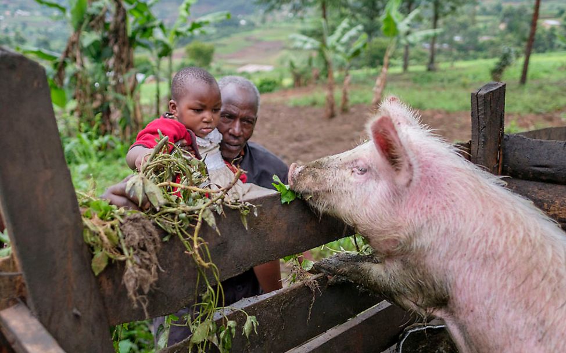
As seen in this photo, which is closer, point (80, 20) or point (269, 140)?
point (80, 20)

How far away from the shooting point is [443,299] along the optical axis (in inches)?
79.8

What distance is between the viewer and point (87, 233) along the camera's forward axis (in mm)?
1332

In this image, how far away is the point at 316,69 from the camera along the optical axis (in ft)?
70.8

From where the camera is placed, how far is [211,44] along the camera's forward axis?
34.4 metres

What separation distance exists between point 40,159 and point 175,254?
0.54m

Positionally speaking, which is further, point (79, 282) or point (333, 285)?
point (333, 285)

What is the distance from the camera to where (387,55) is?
38.5 feet

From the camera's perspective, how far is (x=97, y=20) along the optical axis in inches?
331

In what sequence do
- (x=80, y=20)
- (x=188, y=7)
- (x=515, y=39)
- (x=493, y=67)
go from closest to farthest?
(x=80, y=20)
(x=188, y=7)
(x=493, y=67)
(x=515, y=39)

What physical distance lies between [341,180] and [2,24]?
70.4 meters

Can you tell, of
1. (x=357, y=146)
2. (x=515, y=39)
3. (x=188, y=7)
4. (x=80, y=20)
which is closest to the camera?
(x=357, y=146)

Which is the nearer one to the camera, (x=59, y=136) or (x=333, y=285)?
(x=59, y=136)

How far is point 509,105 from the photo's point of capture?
1257cm

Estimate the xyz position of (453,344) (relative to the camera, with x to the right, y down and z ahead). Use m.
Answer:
(1.11, 1.10, 2.89)

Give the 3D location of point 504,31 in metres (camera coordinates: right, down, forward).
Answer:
(20.83, -13.66, 41.75)

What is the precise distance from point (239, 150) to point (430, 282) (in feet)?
5.15

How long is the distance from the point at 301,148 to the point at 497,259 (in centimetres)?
807

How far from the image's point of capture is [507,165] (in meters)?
2.75

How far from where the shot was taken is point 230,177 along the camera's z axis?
249cm

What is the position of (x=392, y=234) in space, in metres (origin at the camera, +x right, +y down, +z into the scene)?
(0.50, 0.27, 2.01)

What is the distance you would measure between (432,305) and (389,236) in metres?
0.40

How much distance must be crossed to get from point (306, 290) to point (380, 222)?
0.53 meters
